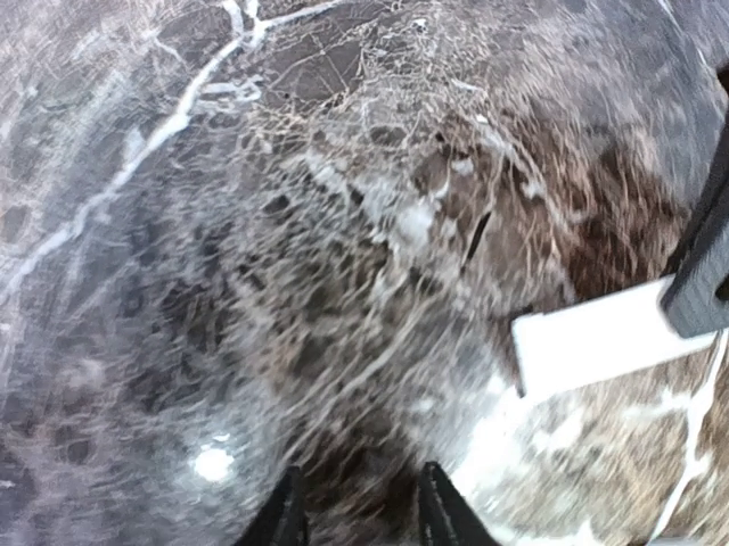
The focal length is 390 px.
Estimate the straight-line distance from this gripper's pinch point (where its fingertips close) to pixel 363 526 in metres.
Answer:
0.02

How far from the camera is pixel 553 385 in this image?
9.6 cm

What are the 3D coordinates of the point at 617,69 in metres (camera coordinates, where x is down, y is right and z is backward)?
(-0.085, 0.109, -0.121)

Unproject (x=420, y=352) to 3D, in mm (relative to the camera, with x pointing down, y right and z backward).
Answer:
(21, 18, -105)

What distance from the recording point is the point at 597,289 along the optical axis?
108 millimetres

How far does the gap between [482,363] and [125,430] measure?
0.358ft

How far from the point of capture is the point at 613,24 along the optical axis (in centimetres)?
12.5

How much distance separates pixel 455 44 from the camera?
11.9 cm

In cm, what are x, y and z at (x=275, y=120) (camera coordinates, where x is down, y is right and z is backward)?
(-4.8, -2.5, -11.4)

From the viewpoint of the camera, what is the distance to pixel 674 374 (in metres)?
0.10

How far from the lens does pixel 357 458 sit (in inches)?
3.95

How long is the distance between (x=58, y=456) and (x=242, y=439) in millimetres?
72

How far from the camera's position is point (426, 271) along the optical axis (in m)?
0.11

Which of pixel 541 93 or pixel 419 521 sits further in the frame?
pixel 541 93

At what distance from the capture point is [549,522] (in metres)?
0.10

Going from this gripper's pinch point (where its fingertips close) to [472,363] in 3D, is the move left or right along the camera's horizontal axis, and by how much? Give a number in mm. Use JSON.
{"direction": "right", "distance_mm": 30}

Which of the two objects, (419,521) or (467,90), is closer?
(419,521)

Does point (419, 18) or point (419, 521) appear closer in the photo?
point (419, 521)

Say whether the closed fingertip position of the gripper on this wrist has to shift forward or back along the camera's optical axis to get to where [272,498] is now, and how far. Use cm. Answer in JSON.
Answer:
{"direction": "back", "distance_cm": 1.9}

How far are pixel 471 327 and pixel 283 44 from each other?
0.11 metres

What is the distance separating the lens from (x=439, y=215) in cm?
11.0

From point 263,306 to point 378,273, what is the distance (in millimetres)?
33

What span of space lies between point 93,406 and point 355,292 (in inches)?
3.59

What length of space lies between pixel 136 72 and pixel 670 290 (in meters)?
0.19

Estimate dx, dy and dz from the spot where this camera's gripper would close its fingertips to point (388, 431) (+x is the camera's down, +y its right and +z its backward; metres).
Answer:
(-0.011, 0.007, -0.009)
